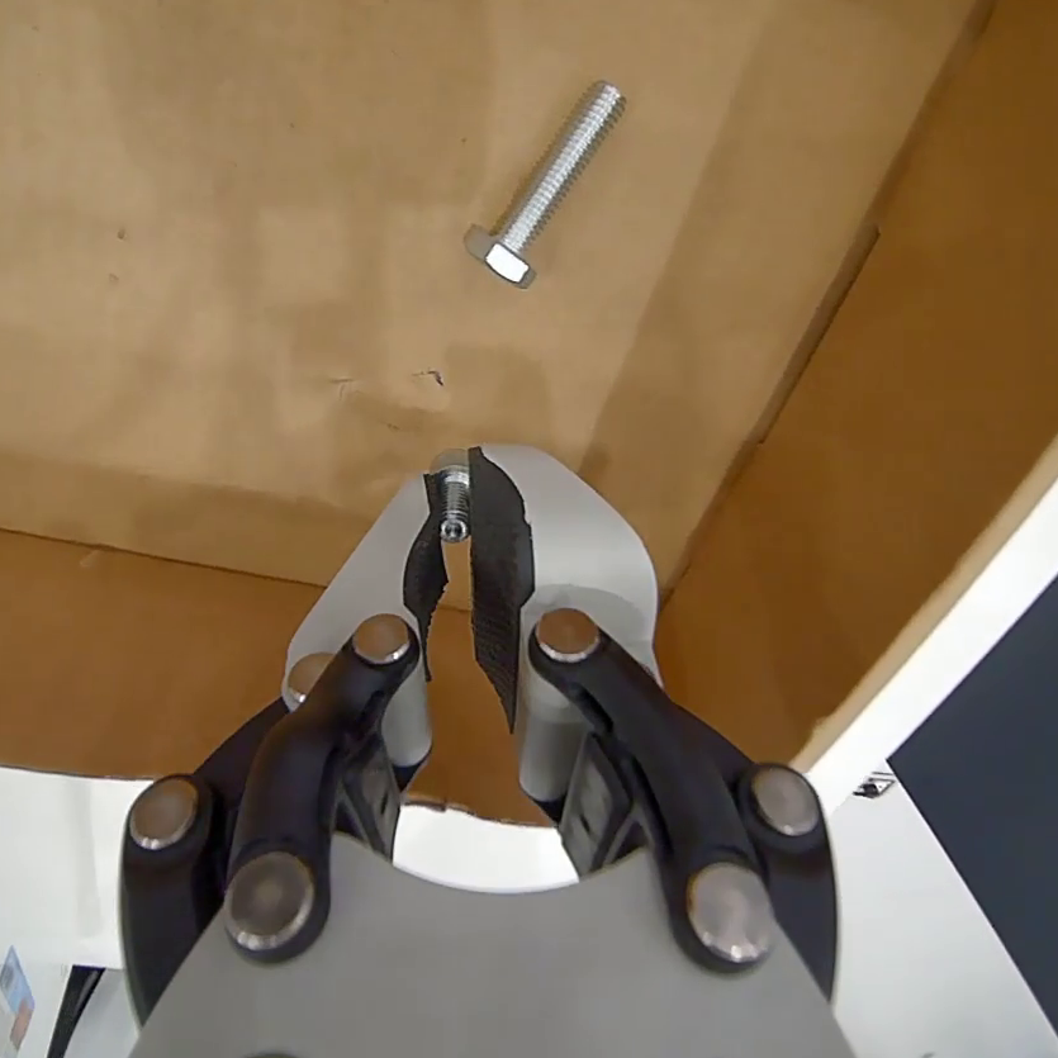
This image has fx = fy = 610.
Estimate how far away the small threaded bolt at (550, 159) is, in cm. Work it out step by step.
True size: about 3.8 cm
Edges: (493, 270), (587, 90)
Size in pixels = sqrt((587 - 493)^2 + (270 - 90)^2) = 203 px
Depth = focal length * true size / size in pixels = 610 * 3.8 / 203 = 11.4 cm
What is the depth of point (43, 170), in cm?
11.4
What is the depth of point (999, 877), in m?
0.685
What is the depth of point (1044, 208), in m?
0.094
